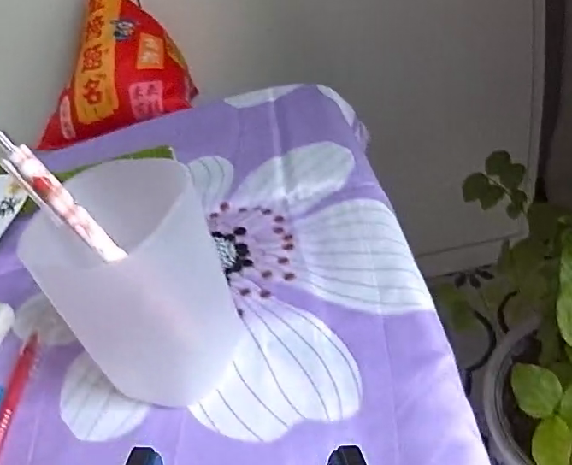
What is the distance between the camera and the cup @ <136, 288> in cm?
The camera depth at the cup @ <136, 288> is 18.4 centimetres.
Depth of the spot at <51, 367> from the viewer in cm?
The photo places the spot at <51, 367> at a depth of 26.8 centimetres.
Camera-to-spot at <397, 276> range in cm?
From where the picture was taken, the spot at <397, 276> is about 27.2 centimetres away.
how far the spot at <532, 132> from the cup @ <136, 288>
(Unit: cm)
A string stretched from the spot at <532, 132> to the cup @ <136, 288> would measure 77.3 centimetres.
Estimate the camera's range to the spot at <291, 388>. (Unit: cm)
The spot at <291, 388> lies at roughly 23.2 centimetres from the camera.
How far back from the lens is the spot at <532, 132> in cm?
The spot at <532, 132> has a depth from the camera of 78.1 centimetres.
